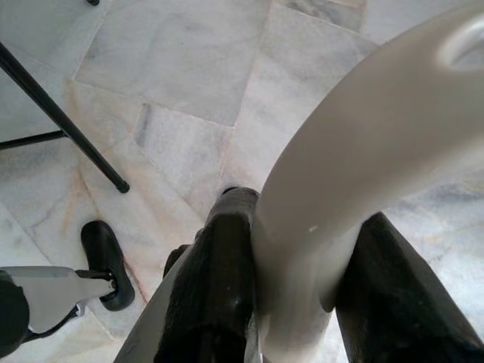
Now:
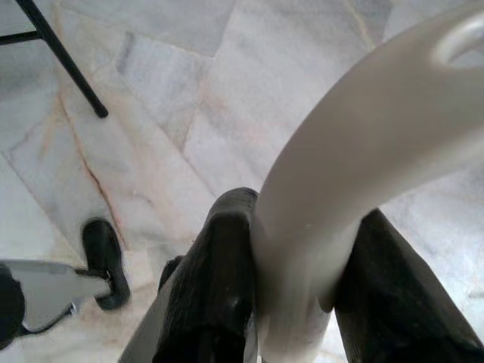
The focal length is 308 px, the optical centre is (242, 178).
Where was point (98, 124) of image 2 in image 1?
[120, 198]
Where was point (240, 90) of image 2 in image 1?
[262, 158]
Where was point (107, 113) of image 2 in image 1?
[128, 188]
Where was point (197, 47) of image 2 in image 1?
[216, 116]
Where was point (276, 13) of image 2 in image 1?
[294, 79]
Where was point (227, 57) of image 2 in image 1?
[247, 126]
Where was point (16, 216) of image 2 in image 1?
hidden
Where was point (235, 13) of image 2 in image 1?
[253, 80]
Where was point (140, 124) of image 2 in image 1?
[162, 196]
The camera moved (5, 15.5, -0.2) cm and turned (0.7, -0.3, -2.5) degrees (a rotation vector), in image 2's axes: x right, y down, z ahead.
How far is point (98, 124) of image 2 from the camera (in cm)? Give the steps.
In image 1: (120, 198)
Lens distortion: small
Without the rotation = (120, 198) rotated by (-0.7, 0.3, 2.5) degrees = (121, 196)
Disparity in y = 196 - 124 = 72 px
Pixels from centre = 196 - 178 = 18 px
Depth = (focal length * move down - pixels from centre * move ahead) / disparity = (308 * 15.5 - 18 * (-0.2)) / 72 = (4774 - (-3.6)) / 72 = 4777.6 / 72 = 66.4 cm
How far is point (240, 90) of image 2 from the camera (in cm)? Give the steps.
In image 1: (262, 158)
Lens distortion: small
Without the rotation = (262, 158) rotated by (-0.7, 0.3, 2.5) degrees = (264, 163)
Disparity in y = 163 - 90 = 73 px
Pixels from centre = 163 - 178 = -15 px
Depth = (focal length * move down - pixels from centre * move ahead) / disparity = (308 * 15.5 - (-15) * (-0.2)) / 73 = (4774 - 3) / 73 = 4771 / 73 = 65.4 cm
